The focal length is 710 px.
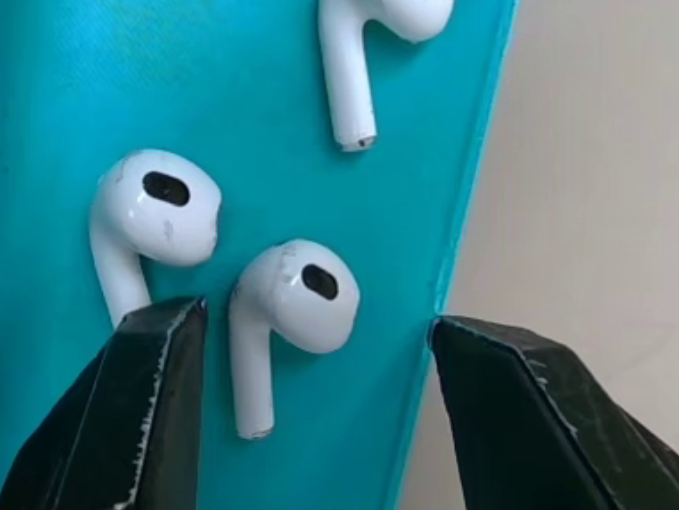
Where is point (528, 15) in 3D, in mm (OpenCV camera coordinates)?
(27, -35, 108)

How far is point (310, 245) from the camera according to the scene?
9.5 centimetres

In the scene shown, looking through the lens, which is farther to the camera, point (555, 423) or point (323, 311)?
point (323, 311)

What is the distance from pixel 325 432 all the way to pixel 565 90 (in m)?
0.063

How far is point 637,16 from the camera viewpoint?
0.372ft

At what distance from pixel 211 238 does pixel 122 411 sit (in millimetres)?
31

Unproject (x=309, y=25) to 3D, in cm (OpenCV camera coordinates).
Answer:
(-0.4, -3.2, 10.0)

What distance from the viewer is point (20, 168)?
3.55 inches

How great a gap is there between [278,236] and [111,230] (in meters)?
0.023

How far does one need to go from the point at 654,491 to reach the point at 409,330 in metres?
0.046

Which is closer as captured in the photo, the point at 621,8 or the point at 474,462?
the point at 474,462

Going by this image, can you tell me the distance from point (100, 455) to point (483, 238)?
0.068 metres

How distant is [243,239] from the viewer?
0.325 ft

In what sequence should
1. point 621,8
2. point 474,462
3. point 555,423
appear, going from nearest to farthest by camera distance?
point 555,423 → point 474,462 → point 621,8

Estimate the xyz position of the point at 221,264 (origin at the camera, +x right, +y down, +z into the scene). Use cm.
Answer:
(-1.7, 0.1, 9.9)

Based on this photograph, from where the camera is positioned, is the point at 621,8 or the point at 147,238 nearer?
the point at 147,238

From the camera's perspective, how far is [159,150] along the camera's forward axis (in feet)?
0.305

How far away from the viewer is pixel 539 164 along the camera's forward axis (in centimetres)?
11.1

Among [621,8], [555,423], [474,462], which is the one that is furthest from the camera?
[621,8]

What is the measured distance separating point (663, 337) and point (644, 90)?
0.040 m

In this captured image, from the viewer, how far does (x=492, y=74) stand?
10.7 cm

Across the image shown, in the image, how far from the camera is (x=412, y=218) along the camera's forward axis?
0.346 feet

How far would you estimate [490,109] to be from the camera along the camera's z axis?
10.8cm
